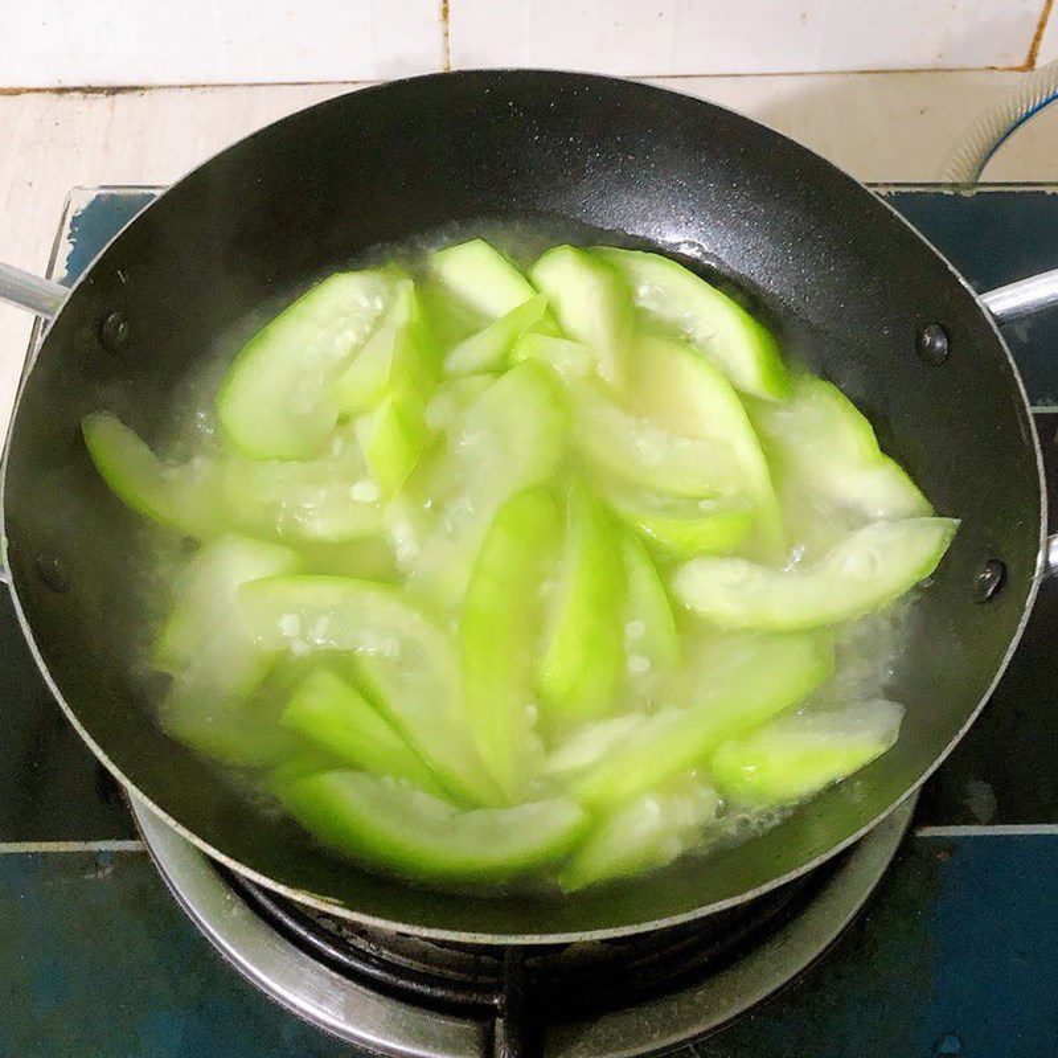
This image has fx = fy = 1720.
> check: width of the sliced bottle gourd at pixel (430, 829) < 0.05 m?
Yes
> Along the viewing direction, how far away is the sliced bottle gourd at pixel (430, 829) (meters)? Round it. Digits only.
0.52
